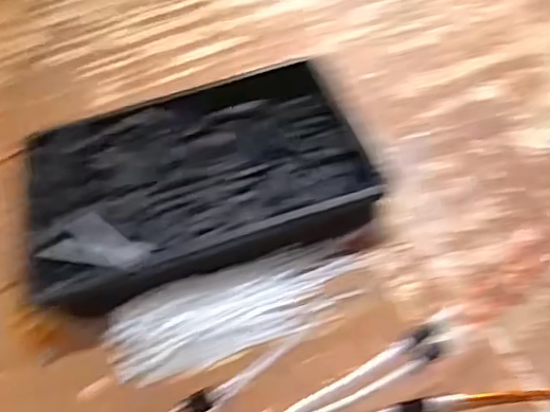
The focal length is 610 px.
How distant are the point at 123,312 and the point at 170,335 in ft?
0.18

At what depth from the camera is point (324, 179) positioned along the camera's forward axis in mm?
668

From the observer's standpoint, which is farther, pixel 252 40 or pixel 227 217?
pixel 252 40

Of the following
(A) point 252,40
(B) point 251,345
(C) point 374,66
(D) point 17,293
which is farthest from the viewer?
(A) point 252,40

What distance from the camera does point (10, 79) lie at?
91.9 cm

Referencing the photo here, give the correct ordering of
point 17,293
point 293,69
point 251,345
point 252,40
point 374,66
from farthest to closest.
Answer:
point 252,40
point 374,66
point 293,69
point 17,293
point 251,345

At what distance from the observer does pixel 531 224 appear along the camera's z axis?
61.6 centimetres

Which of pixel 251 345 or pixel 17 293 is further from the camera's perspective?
pixel 17 293

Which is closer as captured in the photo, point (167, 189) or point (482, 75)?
point (167, 189)

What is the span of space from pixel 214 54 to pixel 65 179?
12.76 inches

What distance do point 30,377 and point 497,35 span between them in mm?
686

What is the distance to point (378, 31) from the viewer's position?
875 millimetres

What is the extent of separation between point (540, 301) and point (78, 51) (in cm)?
74.3

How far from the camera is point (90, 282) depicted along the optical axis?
25.17 inches

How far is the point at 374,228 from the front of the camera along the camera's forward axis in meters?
0.65

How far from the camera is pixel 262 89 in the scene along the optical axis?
0.74 meters

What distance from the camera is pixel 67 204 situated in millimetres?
676

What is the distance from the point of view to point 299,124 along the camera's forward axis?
719mm

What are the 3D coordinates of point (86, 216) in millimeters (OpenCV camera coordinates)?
(-194, 12, 669)

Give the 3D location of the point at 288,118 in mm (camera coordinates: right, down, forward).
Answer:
(19, -103, 728)

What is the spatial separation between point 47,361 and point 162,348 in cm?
10.5

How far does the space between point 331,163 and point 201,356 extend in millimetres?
247

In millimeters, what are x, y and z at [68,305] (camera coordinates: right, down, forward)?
(-199, 98, 628)
